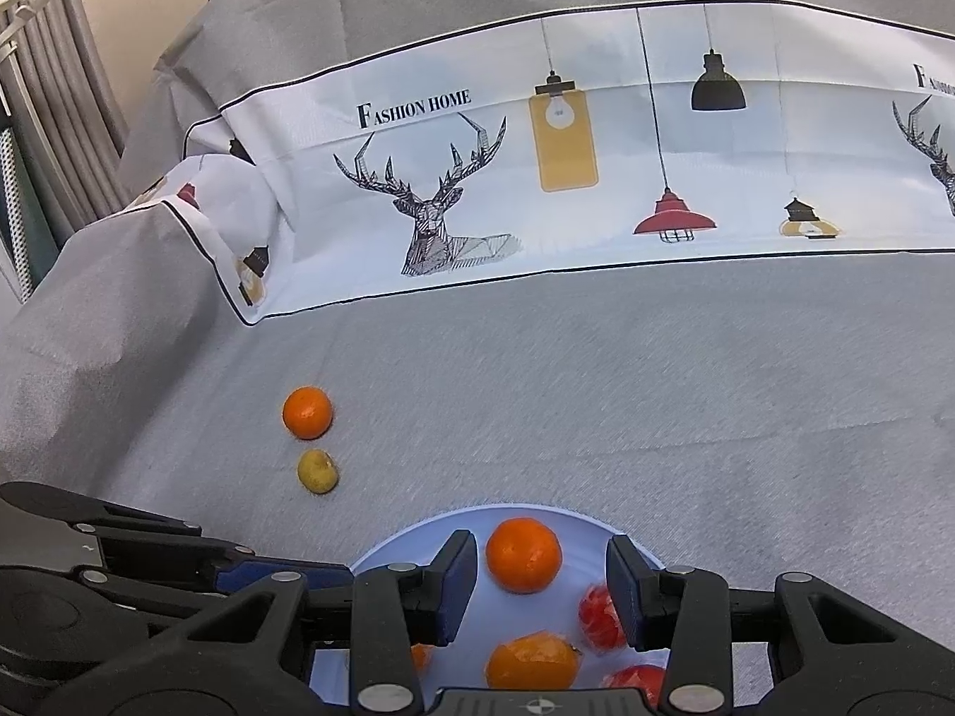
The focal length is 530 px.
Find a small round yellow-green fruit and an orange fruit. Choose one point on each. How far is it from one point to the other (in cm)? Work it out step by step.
Small round yellow-green fruit: pixel (318, 472), depth ≈ 32.5 cm
Orange fruit: pixel (521, 551), depth ≈ 25.2 cm
Difference in the image plane ≈ 14.1 cm
Depth difference = 32.5 − 25.2 = 7.3 cm
Distance = √(difference in the image plane² + depth difference²) = √(14.1² + 7.3²) = 15.9 cm
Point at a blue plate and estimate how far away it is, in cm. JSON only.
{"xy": [498, 615], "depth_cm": 25.8}
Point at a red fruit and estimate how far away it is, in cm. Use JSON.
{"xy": [639, 676], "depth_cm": 20.0}
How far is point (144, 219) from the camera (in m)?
0.371
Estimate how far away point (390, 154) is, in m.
0.521
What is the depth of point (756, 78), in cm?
42.8
